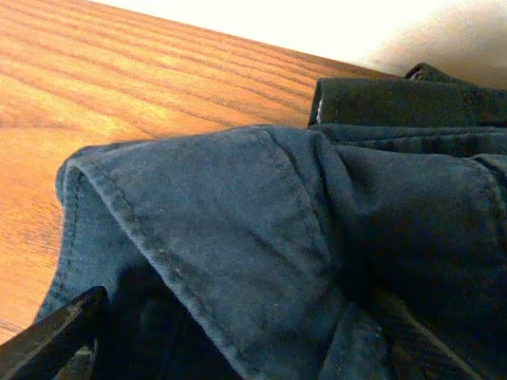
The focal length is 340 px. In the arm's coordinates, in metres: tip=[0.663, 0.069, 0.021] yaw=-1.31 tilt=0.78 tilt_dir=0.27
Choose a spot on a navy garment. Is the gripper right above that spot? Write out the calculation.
Navy garment: at (250, 243)
Where the gripper would land: (235, 314)
Offset right in the image ≈ 0.003 m
Offset up in the image ≈ 0.016 m
Image right, in the arm's axes = (cos(yaw), sin(yaw)) = (cos(-1.31), sin(-1.31)) = (0.258, -0.966)
Image up, in the arm's axes = (-sin(yaw), cos(yaw)) = (0.966, 0.258)
Move = offset right × image right + offset up × image up = 0.003 × (0.258, -0.966) + 0.016 × (0.966, 0.258) = (0.016, 0.001) m
Target = tip + move = (0.663, 0.069) + (0.016, 0.001) = (0.679, 0.070) m
Distance to move = √(0.016² + 0.001²) = 0.016 m
Lined up (within 0.02 m)? 0.016 < 0.02, so yes
